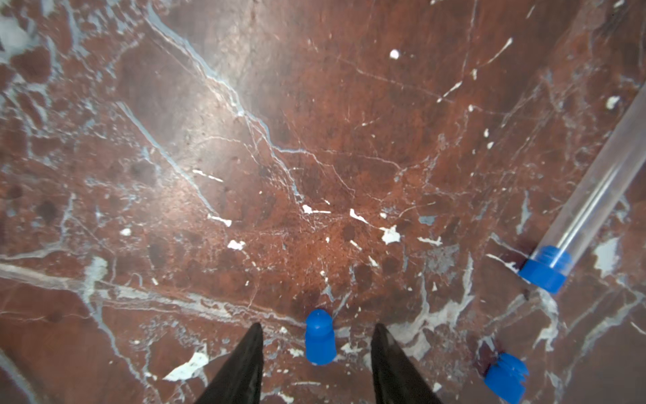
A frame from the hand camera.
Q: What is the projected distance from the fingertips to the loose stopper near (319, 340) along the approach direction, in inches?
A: 0.5 inches
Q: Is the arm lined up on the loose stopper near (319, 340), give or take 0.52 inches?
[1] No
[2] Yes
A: 1
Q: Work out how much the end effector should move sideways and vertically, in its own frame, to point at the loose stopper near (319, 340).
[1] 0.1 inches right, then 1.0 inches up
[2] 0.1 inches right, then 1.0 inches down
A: 2
